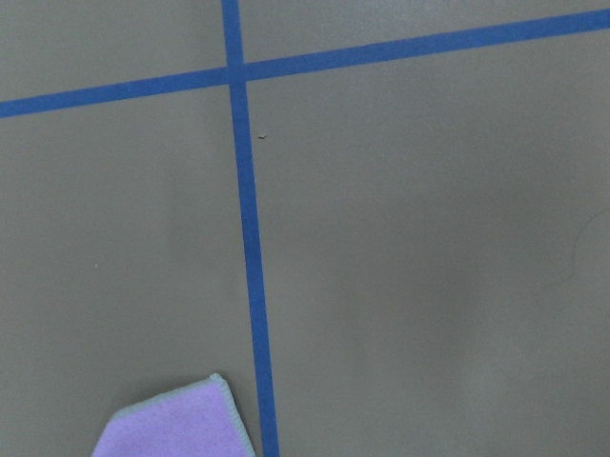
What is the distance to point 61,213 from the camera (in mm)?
276

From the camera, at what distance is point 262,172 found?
0.255 meters

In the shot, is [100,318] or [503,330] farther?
[100,318]

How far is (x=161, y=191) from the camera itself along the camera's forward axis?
26.5cm

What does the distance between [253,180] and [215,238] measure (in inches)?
1.62

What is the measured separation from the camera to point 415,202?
0.797 feet

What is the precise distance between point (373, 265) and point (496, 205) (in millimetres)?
73

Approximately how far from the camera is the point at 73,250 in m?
0.276

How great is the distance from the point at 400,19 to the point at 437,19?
0.020m

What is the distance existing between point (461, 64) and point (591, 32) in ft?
0.215

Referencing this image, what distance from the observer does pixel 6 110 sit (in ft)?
0.916

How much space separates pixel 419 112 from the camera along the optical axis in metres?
0.240

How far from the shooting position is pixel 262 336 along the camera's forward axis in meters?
0.260

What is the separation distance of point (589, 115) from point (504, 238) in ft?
0.250

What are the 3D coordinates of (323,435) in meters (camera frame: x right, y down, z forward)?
(0.010, 0.122, 0.257)

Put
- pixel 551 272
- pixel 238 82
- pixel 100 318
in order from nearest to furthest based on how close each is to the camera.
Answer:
pixel 551 272
pixel 238 82
pixel 100 318

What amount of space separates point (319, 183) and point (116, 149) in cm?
12.6

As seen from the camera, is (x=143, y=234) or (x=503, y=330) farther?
(x=143, y=234)

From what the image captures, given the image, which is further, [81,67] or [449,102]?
[81,67]

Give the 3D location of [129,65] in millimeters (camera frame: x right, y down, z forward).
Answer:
(-106, -97, 265)

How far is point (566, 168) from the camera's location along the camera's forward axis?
0.231 meters

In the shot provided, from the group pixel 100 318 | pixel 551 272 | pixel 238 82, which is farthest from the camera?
pixel 100 318

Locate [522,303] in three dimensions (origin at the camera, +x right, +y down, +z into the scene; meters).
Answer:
(0.117, 0.041, 0.237)
